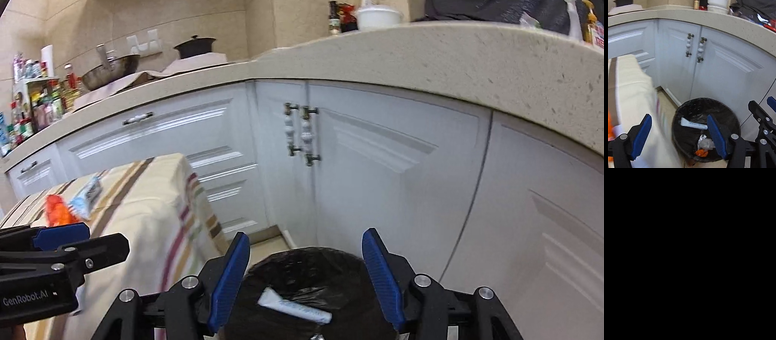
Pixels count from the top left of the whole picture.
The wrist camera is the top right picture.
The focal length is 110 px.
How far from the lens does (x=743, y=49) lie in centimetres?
30.7

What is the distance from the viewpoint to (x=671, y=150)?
13.7 centimetres

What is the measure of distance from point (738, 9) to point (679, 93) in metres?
0.826

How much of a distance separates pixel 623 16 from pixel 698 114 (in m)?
0.689

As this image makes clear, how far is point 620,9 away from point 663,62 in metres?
0.545

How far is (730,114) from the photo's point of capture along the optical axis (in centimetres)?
42.4

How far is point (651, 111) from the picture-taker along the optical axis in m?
0.180

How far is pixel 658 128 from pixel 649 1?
1.210 metres

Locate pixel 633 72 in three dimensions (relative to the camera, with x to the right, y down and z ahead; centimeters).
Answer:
(-16.7, -3.6, 26.7)

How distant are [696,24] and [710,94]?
1.101 ft

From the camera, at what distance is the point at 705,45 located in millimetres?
427

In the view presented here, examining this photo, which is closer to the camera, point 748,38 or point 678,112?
point 748,38

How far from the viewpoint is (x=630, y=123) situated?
5.88 inches

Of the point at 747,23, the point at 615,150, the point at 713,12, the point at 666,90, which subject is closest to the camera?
the point at 615,150

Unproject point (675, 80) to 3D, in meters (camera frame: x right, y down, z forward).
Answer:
(-0.118, -0.024, 0.732)

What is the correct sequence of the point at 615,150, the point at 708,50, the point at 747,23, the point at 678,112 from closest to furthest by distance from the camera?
the point at 615,150
the point at 747,23
the point at 678,112
the point at 708,50

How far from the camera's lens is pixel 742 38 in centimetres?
27.0

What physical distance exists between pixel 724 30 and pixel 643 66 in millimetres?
661

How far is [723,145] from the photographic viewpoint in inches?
2.74

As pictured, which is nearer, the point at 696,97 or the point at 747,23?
the point at 747,23

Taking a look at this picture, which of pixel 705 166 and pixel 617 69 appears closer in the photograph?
pixel 617 69

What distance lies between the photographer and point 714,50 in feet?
1.315

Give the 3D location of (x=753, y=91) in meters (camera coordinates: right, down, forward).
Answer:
(0.222, 0.025, 0.330)
